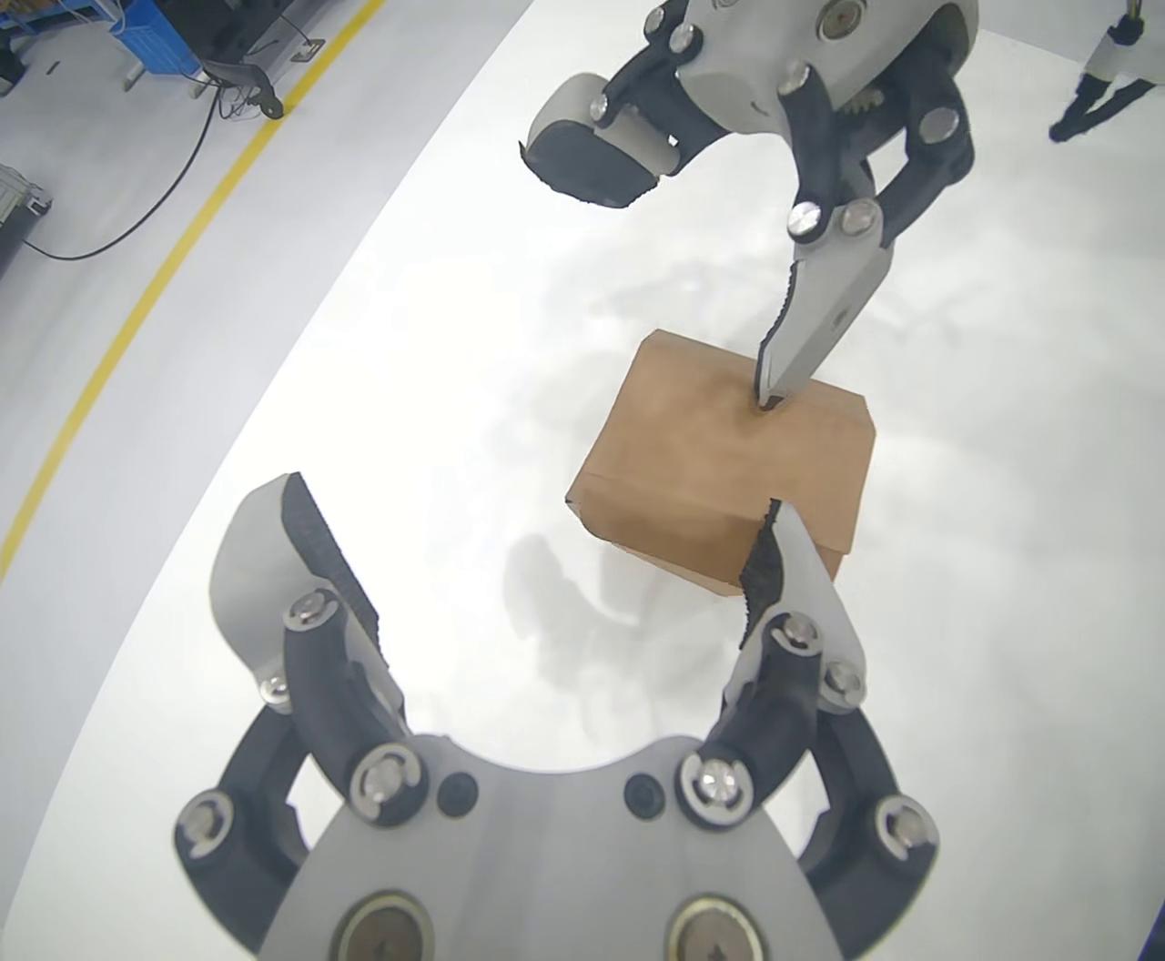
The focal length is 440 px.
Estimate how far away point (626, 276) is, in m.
0.281
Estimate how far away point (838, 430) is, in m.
0.147
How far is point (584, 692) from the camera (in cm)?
23.0
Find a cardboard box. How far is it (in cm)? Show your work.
Pixel: (681, 475)
Opposite edges: (603, 430), (856, 517)
Apparent span = sqrt((856 - 603)**2 + (517 - 430)**2) = 268 px
Physical span ~ 8.5 cm
Depth = focal length * physical span / apparent span = 440 * 8.5 / 268 = 14.0 cm
